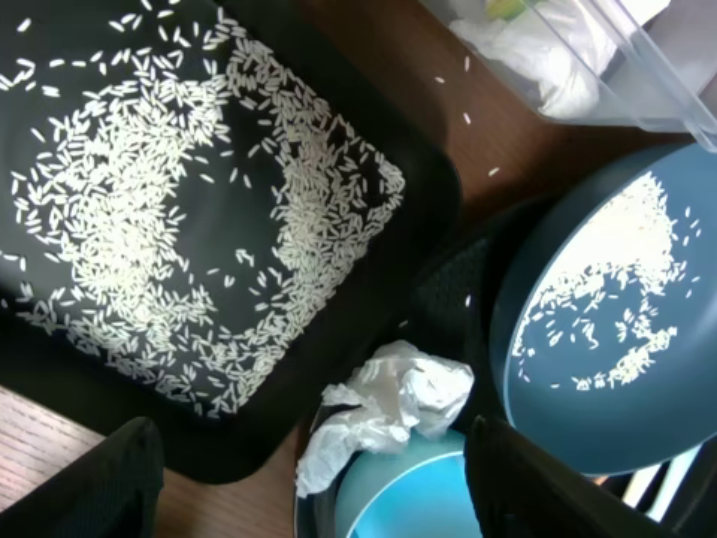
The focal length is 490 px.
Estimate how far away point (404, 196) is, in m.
0.249
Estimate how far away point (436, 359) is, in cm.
25.5
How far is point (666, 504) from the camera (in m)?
0.358
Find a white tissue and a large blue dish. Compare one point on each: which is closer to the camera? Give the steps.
White tissue: pixel (410, 387), depth ≈ 24.7 cm
Large blue dish: pixel (613, 431), depth ≈ 30.5 cm
Comparison: 24.7 < 30.5
Closer to the camera: white tissue
